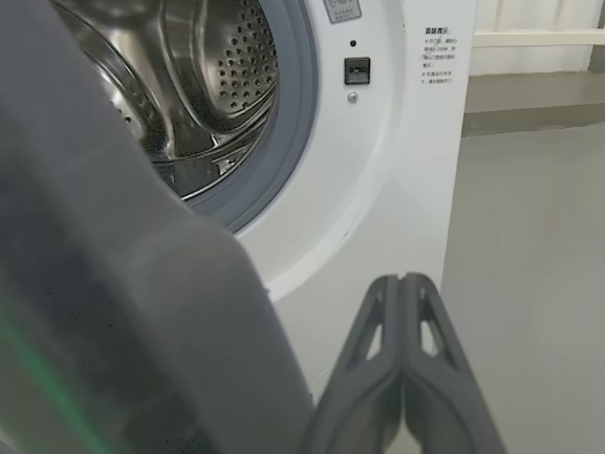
Q1. What's the camera-distance offset of the spot at pixel (495, 149) beyond the spot at pixel (533, 310), in cm?
A1. 43.2

Q2. When you look at this picture and think about how far things are from the camera, which would you say is nearer, the spot at pixel (556, 154) or the spot at pixel (549, 215)?
A2. spot at pixel (549, 215)

Q3. From this vantage point, how far off is the spot at pixel (517, 165), in cm?
A3. 113.3

Q4. Tell me how far into the scene the spot at pixel (534, 5) sits, measured from the camera. I need it in cm.
A4. 124.3

Q5. Give the 3D distance separating the spot at pixel (533, 310) and the spot at pixel (517, 165). I need it in cm.
A5. 48.3

Q6. Find the real distance, not the image one, between the spot at pixel (534, 5) and the spot at pixel (549, 215). I need it in cm.
A6. 64.0

Q7. depth of the spot at pixel (579, 254)
I need it in cm.
A7. 86.2

